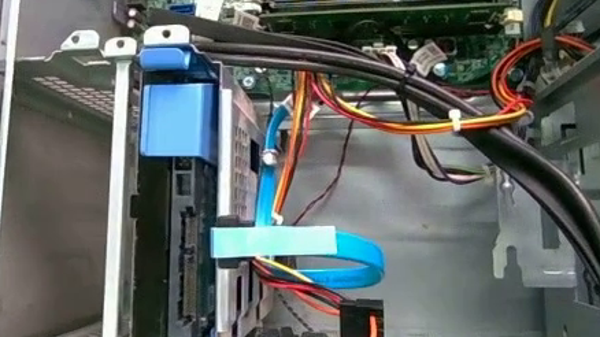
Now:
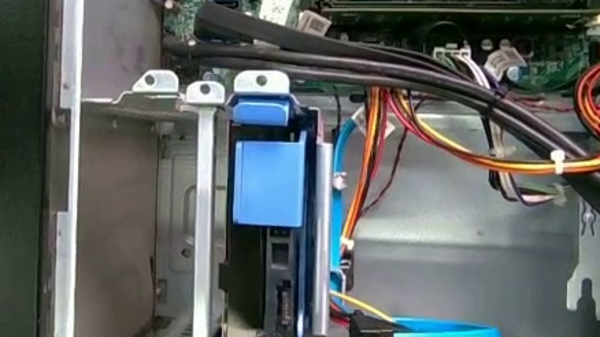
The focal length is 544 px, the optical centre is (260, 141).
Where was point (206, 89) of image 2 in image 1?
[121, 44]
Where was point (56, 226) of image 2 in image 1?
out of view
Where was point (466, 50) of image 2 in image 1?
[392, 47]
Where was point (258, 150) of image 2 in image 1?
[162, 91]
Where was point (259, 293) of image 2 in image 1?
[165, 219]
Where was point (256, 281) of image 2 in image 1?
[162, 208]
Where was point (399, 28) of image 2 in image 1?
[333, 34]
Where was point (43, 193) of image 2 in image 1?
out of view
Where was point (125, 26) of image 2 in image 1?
hidden
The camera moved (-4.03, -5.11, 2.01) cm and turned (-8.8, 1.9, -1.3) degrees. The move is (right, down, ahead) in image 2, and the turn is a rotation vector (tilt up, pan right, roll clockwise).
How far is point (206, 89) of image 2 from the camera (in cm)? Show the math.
Same point in image 1: (121, 44)
Lens distortion: small
Corrected for the turn = (121, 44) rotated by (8.8, -1.9, 1.3) degrees = (99, -50)
Parallax in y = -50 - 89 = -139 px
Pixels from centre = -50 - 141 = -191 px
Depth = (focal length * move down - pixels from centre * move ahead) / parallax = (544 * (-5.11) - (-191) * 2.01) / (-139) = (-2779.84 - (-383.91)) / (-139) = -2395.93 / (-139) = 17.2 cm
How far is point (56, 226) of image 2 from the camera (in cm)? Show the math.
Same point in image 1: out of view, so can't triangulate
Depth by eye ~ 16.7 cm
